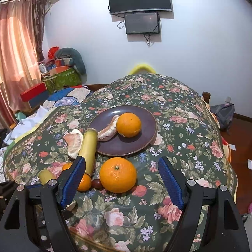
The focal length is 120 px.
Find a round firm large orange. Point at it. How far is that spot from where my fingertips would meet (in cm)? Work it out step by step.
Where the fingertips would meet: at (121, 161), depth ≈ 12.9 cm
Round firm large orange: at (118, 174), depth ≈ 18.2 cm
Ahead = object depth − fingertip depth = 18.2 − 12.9 = 5.3 cm
Right of the fingertips ≈ -0.6 cm
Down from the fingertips ≈ 3.7 cm
Straight-line distance = √(ahead² + right² + down²) = √(5.3² + (-0.6)² + 3.7²) = 6.5 cm
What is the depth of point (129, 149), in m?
0.278
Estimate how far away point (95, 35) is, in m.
1.237
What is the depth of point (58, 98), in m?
0.984
